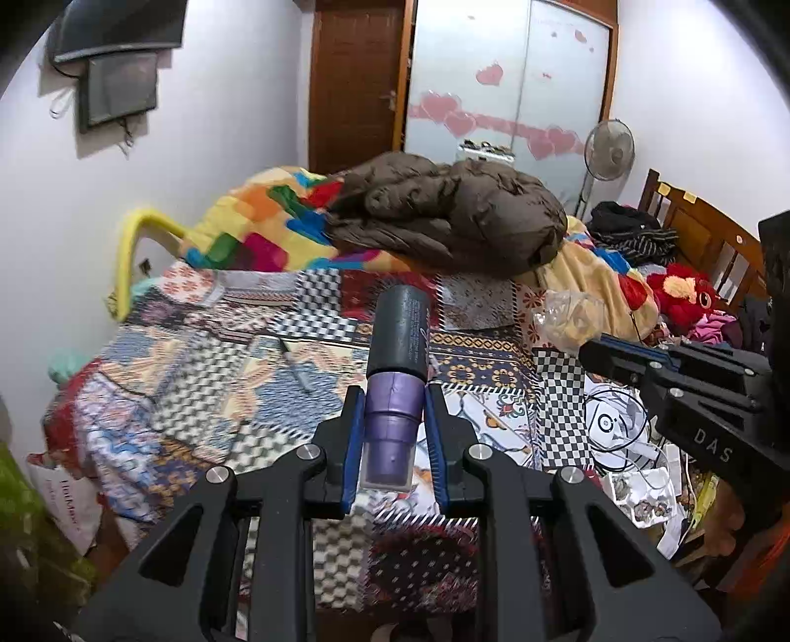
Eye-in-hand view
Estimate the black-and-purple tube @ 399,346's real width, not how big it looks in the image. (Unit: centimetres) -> Approximately 2.1cm
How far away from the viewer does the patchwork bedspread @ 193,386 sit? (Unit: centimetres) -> Approximately 39.5cm
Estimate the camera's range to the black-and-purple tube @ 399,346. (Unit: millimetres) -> Approximately 118mm
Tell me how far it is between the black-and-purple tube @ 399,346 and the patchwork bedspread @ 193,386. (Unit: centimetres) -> Approximately 43.5cm
